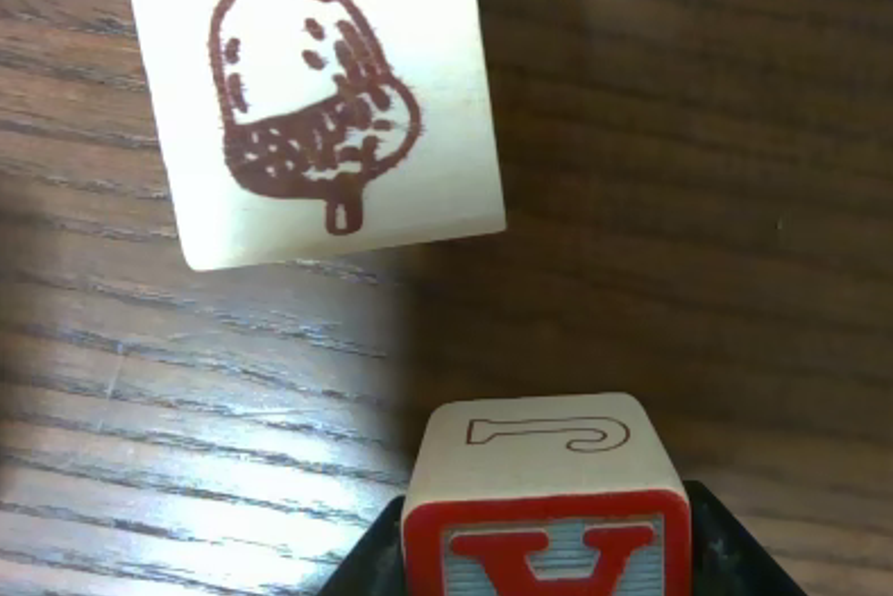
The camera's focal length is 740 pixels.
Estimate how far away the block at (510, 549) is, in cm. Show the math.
Actual span ≈ 2.9 cm
Endpoints: (404, 551), (690, 546)
Apparent span = √((690 - 404)² + (551 - 546)²) = 286 px
Depth = focal length × actual span / apparent span = 740 × 2.9 / 286 = 7.5 cm
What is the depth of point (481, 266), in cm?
9.8
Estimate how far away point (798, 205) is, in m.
0.10
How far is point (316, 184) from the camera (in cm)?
6.4
